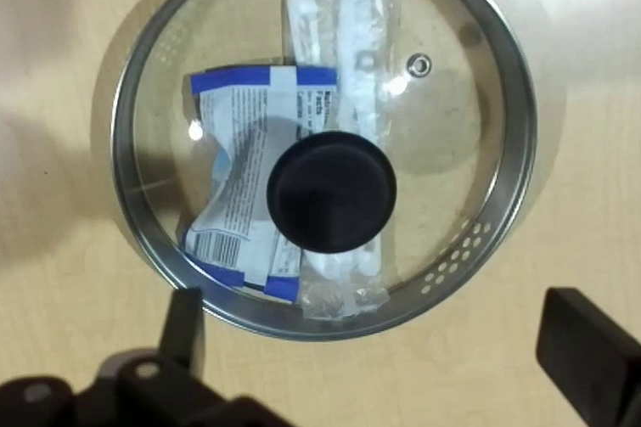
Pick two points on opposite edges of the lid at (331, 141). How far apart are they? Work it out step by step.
Physical size ≈ 21.1 cm
Edge pixels: (113, 141), (533, 141)
Size in the image = 533 − 113 = 420 px
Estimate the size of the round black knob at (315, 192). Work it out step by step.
Physical size ≈ 5.3 cm
Edge pixels: (267, 192), (396, 192)
Size in the image = 396 − 267 = 129 px
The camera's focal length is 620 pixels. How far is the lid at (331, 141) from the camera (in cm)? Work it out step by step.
Distance from the camera = focal length × physical size ÷ size in the image = 620 × 21.1 ÷ 420 = 31.1 cm
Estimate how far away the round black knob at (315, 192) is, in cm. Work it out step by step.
Distance from the camera = focal length × physical size ÷ size in the image = 620 × 5.3 ÷ 129 = 25.5 cm
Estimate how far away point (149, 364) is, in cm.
11.5
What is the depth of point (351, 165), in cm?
25.1
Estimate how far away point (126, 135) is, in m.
0.327
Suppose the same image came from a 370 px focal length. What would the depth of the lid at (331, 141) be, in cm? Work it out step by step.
Distance from the camera = focal length × physical size ÷ size in the image = 370 × 21.1 ÷ 420 = 18.6 cm
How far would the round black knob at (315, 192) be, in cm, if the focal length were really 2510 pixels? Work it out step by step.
Distance from the camera = focal length × physical size ÷ size in the image = 2510 × 5.3 ÷ 129 = 103.1 cm
